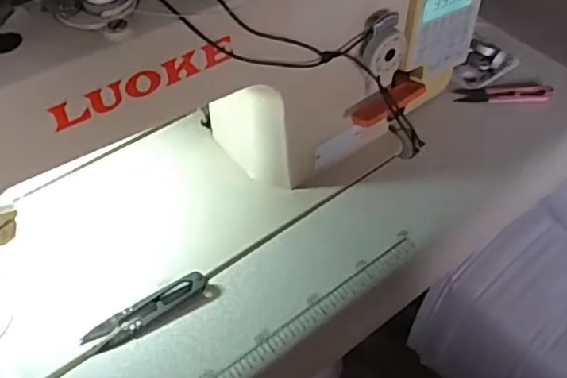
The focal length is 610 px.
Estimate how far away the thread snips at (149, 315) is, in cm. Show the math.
Endpoints: (90, 350), (206, 278)
Actual size ≈ 10.8 cm
Apparent size = √((206 - 90)² + (350 - 278)²) = 137 px
Distance = focal length × actual size / apparent size = 610 × 10.8 / 137 = 48.1 cm
